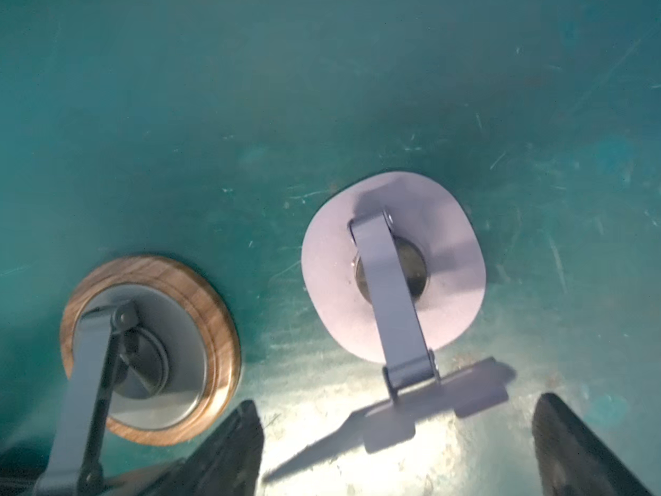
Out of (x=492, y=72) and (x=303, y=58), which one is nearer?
(x=492, y=72)

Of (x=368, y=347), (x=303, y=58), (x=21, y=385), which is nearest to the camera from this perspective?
(x=303, y=58)

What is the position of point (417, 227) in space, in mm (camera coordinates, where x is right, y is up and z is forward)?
(41, 9, 160)

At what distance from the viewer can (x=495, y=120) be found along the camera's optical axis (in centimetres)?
14.2

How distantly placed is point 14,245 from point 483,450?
261 mm

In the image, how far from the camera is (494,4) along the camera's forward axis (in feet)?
0.436

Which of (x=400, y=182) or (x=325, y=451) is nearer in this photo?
(x=400, y=182)

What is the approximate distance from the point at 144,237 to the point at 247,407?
130 millimetres

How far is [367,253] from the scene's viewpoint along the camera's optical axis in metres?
0.149

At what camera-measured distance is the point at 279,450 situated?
20.4 centimetres

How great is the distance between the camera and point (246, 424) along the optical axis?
0.316 ft

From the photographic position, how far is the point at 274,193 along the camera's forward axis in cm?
17.6

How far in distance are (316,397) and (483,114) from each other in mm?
152

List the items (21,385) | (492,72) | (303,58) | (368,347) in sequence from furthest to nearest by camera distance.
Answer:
1. (21,385)
2. (368,347)
3. (303,58)
4. (492,72)

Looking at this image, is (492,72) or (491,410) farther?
(491,410)

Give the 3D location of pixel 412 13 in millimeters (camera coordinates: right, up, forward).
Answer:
(35, 95, 142)

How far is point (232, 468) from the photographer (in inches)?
3.53

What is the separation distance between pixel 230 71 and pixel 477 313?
0.156 meters

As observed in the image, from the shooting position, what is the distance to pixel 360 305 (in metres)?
0.175

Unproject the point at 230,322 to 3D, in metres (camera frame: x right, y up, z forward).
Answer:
(-0.047, -0.033, 0.191)

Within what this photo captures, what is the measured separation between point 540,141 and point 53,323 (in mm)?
262

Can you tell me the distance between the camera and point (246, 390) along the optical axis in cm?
20.2

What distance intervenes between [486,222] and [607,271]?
0.188 ft
